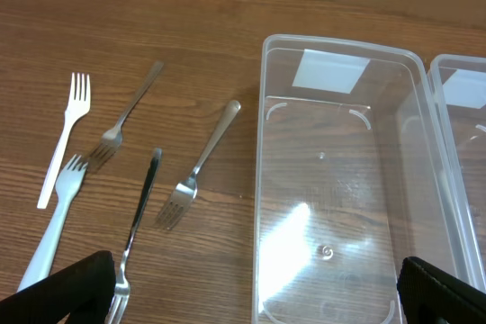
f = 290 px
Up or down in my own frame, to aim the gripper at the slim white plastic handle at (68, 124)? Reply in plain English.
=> In gripper coordinates, pointing straight at the slim white plastic handle at (68, 124) requires the gripper to move down.
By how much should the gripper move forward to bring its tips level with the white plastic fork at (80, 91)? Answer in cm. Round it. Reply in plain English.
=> Moving straight along its axis, the tool tip reaches the level of the white plastic fork at (80, 91) after 31 centimetres.
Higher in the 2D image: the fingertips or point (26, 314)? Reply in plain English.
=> The fingertips are higher in the 2D image.
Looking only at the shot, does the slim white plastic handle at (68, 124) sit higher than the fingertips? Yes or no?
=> Yes.
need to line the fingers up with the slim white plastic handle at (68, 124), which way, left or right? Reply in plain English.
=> To bring the tool in line with the slim white plastic handle at (68, 124), nudge it left.
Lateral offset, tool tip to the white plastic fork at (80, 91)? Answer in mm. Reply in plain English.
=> Seen from the wrist camera, the white plastic fork at (80, 91) is offset from the fingertips by 230 millimetres to the left.
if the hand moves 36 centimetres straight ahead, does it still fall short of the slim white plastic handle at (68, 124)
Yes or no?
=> No
